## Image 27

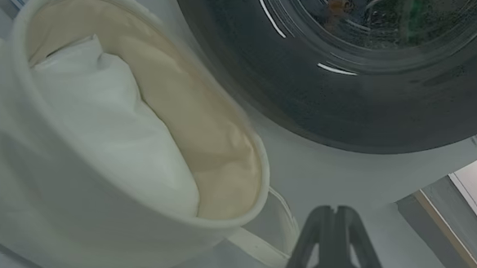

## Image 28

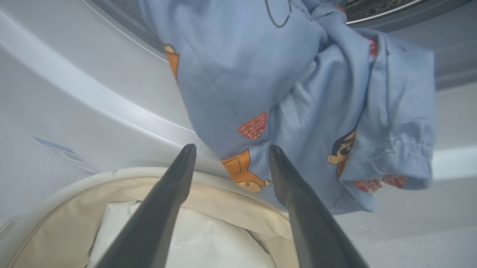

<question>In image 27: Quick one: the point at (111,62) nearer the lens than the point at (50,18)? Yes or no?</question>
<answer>no</answer>
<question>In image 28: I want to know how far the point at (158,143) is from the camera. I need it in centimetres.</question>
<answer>Its depth is about 19.3 cm.</answer>
